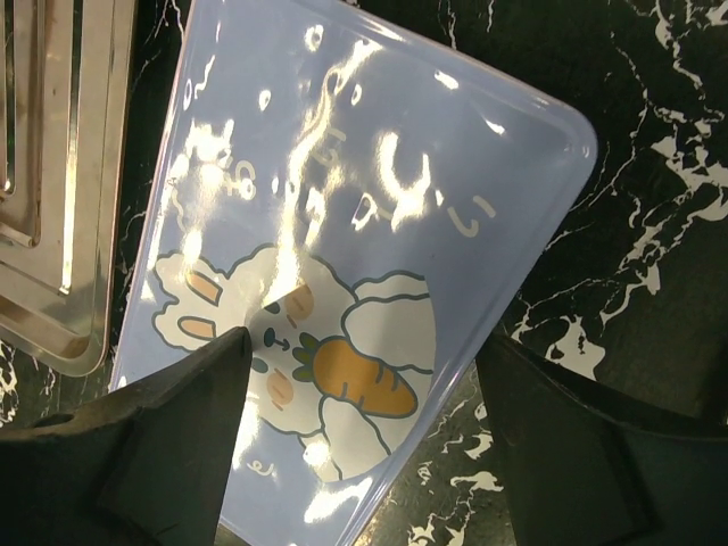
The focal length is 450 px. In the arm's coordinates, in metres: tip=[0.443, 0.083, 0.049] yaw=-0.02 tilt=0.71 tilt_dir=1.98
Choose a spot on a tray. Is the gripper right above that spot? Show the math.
Tray: at (365, 188)
Where the gripper would land: (363, 335)
Offset right in the image ≈ 0.006 m
Offset up in the image ≈ 0.049 m
Image right, in the arm's axes = (cos(yaw), sin(yaw)) = (cos(-0.02), sin(-0.02)) = (1.000, -0.020)
Image up, in the arm's axes = (-sin(yaw), cos(yaw)) = (0.020, 1.000)
Move = offset right × image right + offset up × image up = 0.006 × (1.000, -0.020) + 0.049 × (0.020, 1.000) = (0.007, 0.049) m
New position = tip + move = (0.443, 0.083) + (0.007, 0.049) = (0.450, 0.132) m
Distance to move = √(0.007² + 0.049²) = 0.049 m
Lined up (within 0.02 m)? 0.049 ≥ 0.02, so no
